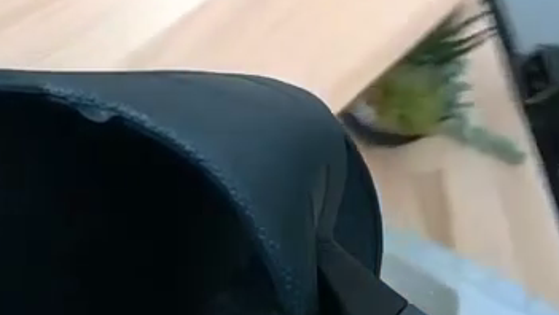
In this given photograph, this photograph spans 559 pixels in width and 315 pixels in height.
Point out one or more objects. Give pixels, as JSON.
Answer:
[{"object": "black slide", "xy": [271, 202]}]

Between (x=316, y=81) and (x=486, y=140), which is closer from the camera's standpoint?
(x=316, y=81)

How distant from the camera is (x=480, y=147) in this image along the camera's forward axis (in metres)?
0.498

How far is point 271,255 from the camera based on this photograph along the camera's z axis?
71mm

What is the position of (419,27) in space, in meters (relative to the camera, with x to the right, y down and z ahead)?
(0.093, -0.086, 0.350)

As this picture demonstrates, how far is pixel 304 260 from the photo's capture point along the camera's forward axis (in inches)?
3.15

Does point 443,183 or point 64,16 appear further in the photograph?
point 443,183

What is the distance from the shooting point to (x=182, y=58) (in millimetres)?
307

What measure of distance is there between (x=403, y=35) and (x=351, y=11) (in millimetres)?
38

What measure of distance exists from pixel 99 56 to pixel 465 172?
0.346 metres

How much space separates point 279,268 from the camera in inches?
2.81

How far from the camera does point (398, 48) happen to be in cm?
34.0

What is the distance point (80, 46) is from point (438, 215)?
13.01 inches

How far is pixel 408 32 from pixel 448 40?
0.343 feet

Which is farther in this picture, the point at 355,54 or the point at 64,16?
the point at 355,54

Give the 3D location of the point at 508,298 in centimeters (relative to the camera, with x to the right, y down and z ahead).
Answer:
(15.3, 9.4, 34.6)

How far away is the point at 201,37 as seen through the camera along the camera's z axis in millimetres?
315

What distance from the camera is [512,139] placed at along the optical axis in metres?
0.512
